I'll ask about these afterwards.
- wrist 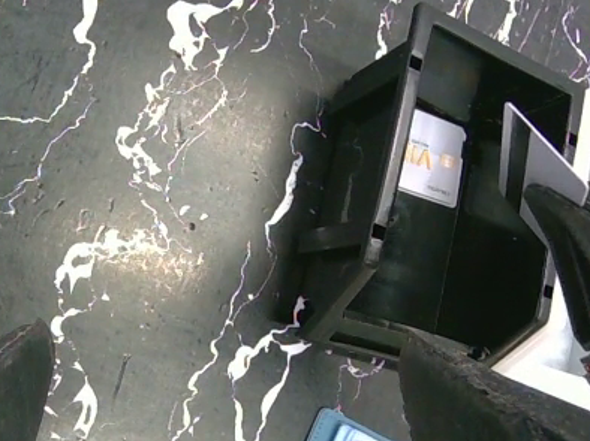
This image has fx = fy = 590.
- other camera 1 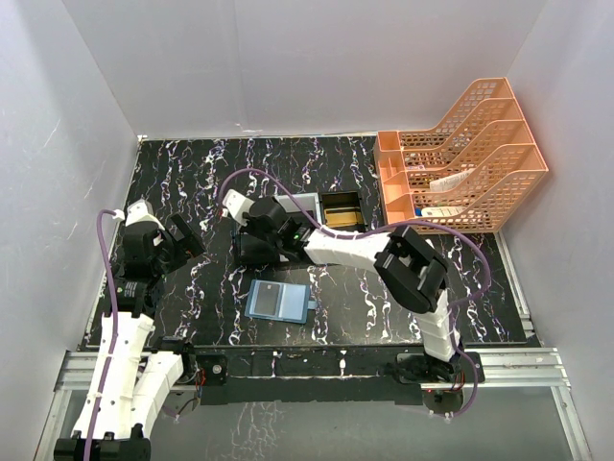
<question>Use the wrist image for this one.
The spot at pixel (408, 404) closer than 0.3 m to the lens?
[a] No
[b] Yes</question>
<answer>[b]</answer>
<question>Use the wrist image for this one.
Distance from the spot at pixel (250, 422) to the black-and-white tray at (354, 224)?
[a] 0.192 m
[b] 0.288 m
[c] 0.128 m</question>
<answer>[c]</answer>
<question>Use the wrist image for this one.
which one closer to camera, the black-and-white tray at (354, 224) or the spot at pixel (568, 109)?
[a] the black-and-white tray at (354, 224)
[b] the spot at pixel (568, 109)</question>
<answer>[a]</answer>
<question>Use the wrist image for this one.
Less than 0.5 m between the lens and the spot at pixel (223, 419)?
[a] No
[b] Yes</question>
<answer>[b]</answer>
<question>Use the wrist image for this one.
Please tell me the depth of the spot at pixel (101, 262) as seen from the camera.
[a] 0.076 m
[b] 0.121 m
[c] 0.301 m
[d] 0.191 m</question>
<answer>[c]</answer>
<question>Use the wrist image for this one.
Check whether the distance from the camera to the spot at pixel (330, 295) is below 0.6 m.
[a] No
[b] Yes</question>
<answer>[b]</answer>
